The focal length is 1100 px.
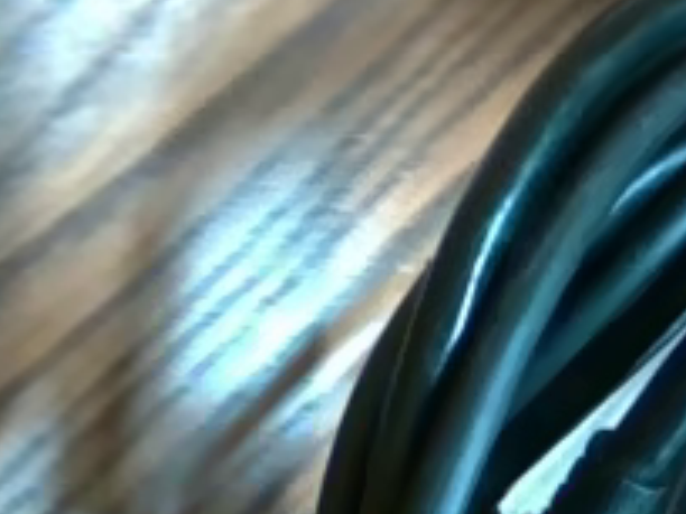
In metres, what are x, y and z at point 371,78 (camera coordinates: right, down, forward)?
(0.003, -0.022, 0.133)

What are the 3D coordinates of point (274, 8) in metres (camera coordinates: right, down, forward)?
(-0.008, -0.028, 0.124)

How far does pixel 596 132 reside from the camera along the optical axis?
0.084 meters

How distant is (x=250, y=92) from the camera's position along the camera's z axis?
0.415ft

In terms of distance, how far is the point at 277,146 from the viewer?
0.130 metres

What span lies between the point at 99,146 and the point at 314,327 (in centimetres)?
3.7

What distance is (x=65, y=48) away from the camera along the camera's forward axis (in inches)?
4.56

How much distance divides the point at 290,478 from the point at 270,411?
0.036 ft

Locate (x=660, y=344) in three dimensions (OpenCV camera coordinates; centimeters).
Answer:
(2.7, 0.7, 9.3)

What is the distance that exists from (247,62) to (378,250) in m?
0.031

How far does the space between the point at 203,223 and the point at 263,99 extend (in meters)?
0.016

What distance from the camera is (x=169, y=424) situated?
13.6cm

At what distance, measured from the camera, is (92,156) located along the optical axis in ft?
0.397

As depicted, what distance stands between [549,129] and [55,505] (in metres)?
0.081

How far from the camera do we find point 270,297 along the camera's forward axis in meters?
0.136

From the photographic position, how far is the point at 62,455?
131 mm

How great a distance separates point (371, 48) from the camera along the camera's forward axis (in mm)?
132

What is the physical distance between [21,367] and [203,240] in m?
0.025
